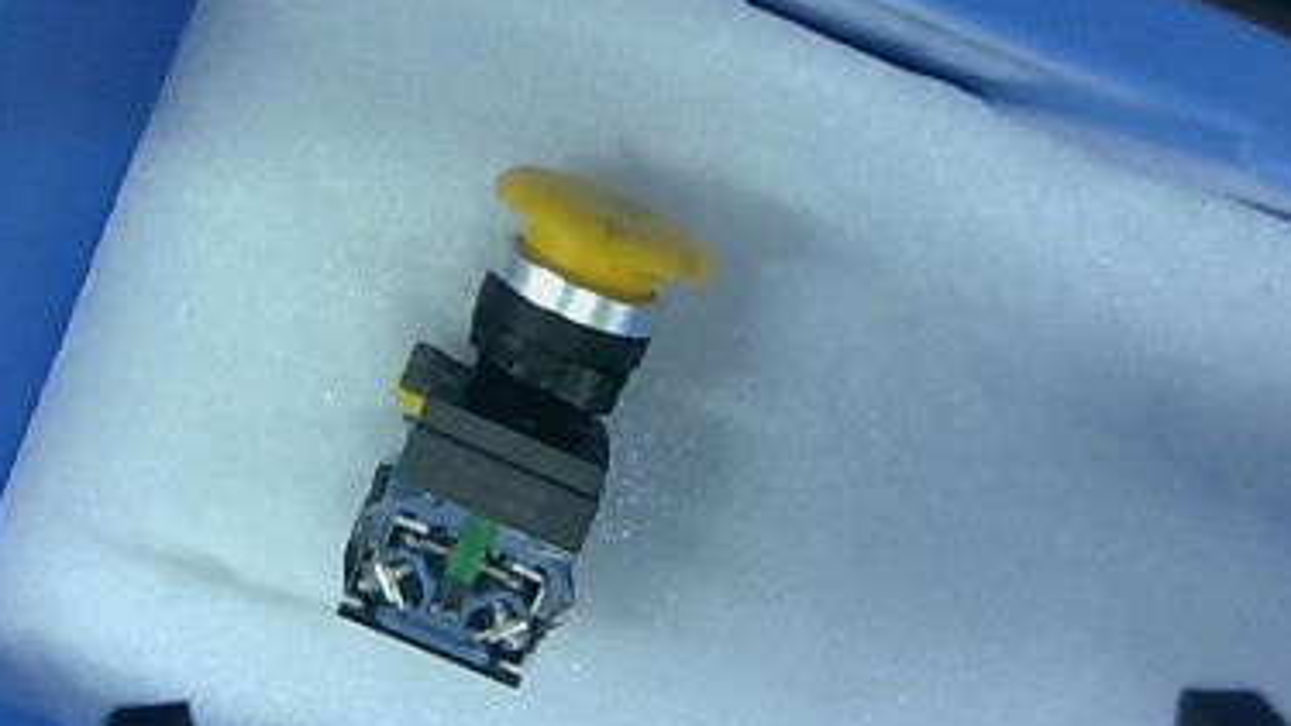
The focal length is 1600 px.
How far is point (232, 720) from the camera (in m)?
0.289
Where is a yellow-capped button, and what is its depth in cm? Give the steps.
Pixel: (590, 235)
Endpoints: (497, 188), (682, 280)
Span in pixels = sqrt((682 - 497)^2 + (280 - 188)^2) = 207 px
Actual span: about 3.5 cm
Depth = focal length * actual span / span in pixels = 1600 * 3.5 / 207 = 27.1 cm
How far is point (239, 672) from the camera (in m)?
0.288
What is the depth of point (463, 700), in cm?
28.8
